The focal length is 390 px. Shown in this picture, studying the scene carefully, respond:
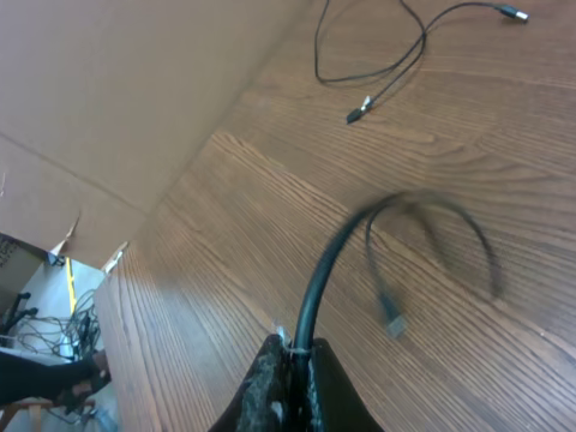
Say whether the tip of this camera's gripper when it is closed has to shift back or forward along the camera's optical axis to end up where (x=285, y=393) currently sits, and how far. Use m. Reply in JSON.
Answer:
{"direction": "back", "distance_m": 0.027}

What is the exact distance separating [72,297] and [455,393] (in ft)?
11.410

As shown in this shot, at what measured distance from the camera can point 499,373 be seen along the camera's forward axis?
0.950 ft

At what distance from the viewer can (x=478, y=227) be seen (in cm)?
35.4

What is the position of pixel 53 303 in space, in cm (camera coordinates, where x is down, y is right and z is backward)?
(73.7, -198.1, -337.1)

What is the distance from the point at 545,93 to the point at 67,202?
758 mm

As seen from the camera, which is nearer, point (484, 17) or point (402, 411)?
point (402, 411)

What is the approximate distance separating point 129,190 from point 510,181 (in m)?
0.672

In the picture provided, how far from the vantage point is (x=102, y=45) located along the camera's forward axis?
665 millimetres

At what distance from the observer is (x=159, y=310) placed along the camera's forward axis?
0.631 metres

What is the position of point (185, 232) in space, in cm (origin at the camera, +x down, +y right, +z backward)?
(2.8, -17.8, -68.8)

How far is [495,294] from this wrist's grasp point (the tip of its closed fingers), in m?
0.282

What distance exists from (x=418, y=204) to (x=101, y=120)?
1.908 ft

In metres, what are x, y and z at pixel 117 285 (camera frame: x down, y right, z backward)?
(0.133, -0.328, -0.763)

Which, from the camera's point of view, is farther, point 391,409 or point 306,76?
point 306,76

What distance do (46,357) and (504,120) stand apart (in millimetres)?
3069

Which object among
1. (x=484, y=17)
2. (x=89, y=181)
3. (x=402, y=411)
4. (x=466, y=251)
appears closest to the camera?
(x=402, y=411)

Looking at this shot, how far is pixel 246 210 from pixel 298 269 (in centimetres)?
16.4

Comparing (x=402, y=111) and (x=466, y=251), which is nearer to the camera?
(x=466, y=251)

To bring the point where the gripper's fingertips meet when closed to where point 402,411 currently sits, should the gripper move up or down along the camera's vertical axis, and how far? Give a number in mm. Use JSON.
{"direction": "down", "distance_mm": 130}

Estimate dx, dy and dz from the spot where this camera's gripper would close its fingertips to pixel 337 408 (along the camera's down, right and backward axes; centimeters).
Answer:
(-0.4, 0.4, 3.4)

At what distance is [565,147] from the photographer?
13.20 inches

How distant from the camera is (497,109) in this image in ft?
1.308

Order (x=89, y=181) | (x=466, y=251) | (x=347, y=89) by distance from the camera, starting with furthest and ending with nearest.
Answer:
(x=89, y=181), (x=347, y=89), (x=466, y=251)

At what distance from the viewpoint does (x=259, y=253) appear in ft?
1.755

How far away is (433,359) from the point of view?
1.070 feet

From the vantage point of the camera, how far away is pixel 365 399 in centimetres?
34.9
